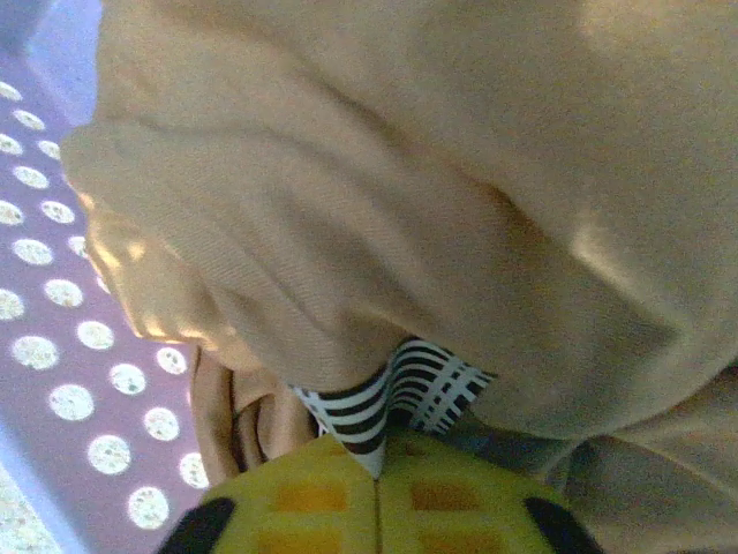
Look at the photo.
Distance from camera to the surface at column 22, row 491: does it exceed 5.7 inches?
Nope.
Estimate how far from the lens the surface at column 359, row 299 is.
2.3 inches.
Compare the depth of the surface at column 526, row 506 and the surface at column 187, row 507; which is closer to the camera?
The surface at column 526, row 506.
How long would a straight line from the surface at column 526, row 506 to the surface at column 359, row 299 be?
1.4 inches.
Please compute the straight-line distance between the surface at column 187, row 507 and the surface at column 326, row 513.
2.4 inches.
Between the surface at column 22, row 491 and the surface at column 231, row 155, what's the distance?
3.3 inches.
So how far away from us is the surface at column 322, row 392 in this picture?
2.5 inches.
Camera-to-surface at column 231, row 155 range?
2.4 inches.
